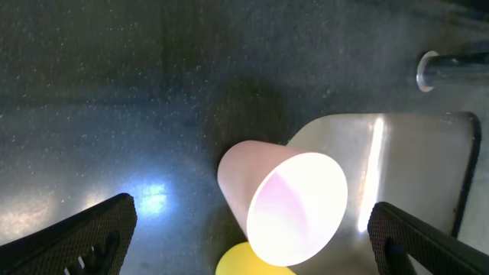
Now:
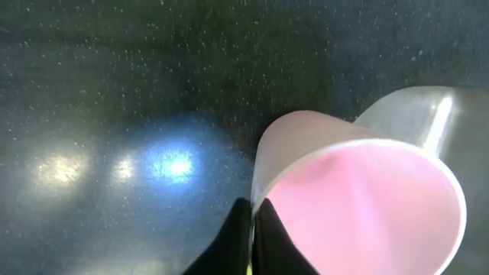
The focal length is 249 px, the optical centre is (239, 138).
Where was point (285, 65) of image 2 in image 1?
[230, 107]
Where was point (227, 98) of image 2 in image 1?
[189, 133]
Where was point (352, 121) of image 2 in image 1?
[285, 144]
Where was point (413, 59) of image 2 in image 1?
[324, 96]
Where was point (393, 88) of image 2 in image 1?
[313, 118]
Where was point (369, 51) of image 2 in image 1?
[290, 93]
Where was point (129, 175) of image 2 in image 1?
hidden
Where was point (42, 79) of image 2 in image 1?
[55, 130]
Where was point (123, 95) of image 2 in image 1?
[113, 137]
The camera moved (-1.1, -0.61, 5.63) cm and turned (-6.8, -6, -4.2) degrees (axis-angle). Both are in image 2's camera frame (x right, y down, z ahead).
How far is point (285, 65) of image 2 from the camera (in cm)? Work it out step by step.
Match in image 1: (230, 107)
Lens distortion: small
Corrected for the turn = (230, 107) rotated by (6.8, 6, 4.2) degrees = (260, 77)
Shift in x = 260 − 285 = -25 px
Pixels from centre = 260 − 239 = 21 px
Depth = (focal length × move right − pixels from centre × move ahead) / shift = (249 × (-1.1) − 21 × 5.63) / (-25) = (-273.9 − 118.23) / (-25) = -392.13 / (-25) = 15.7 cm
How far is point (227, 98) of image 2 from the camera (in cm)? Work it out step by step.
Match in image 1: (189, 133)
Lens distortion: small
Corrected for the turn = (189, 133) rotated by (6.8, 6, 4.2) degrees = (217, 101)
Shift in x = 217 − 227 = -10 px
Pixels from centre = 217 − 239 = -22 px
Depth = (focal length × move right − pixels from centre × move ahead) / shift = (249 × (-1.1) − (-22) × 5.63) / (-10) = (-273.9 − (-123.86)) / (-10) = -150.04 / (-10) = 15.0 cm
